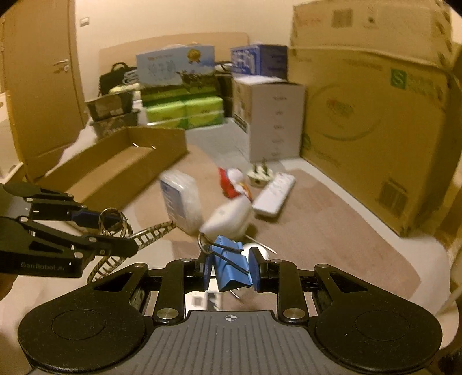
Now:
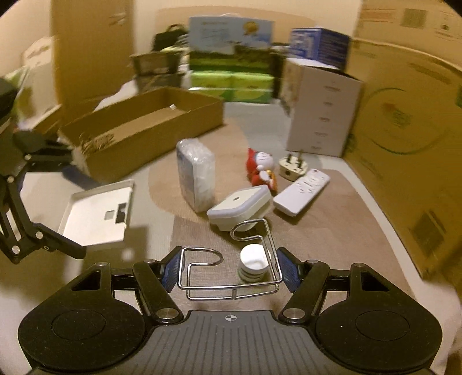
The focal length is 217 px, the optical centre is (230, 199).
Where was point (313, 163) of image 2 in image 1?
[276, 168]
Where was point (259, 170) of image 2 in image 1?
[233, 185]
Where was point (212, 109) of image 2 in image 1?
[175, 140]
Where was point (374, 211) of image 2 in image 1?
[341, 194]
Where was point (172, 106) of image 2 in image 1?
[134, 144]
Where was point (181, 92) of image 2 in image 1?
[143, 129]
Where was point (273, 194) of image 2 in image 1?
[251, 202]
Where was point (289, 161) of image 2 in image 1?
[256, 172]
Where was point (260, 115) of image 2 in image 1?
[218, 136]
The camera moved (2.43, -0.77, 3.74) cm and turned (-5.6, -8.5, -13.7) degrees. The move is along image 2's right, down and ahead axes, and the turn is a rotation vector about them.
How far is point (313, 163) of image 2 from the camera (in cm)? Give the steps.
Same point in image 1: (276, 168)
Lens distortion: too large to triangulate
Estimated depth ≈ 39.9 cm
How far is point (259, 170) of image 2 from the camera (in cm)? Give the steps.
Same point in image 1: (233, 185)
Lens distortion: small
With the camera's turn undone = (233, 185) rotated by (5.6, 8.5, 13.7) degrees = (271, 168)
Parallax in x = 271 − 259 = 12 px
Pixels from centre = 271 − 230 = 41 px
Depth = (focal length × move right − pixels from centre × move ahead) / parallax = (217 × 2.43 − 41 × 3.74) / 12 = (527.31 − 153.34) / 12 = 373.97 / 12 = 31.2 cm
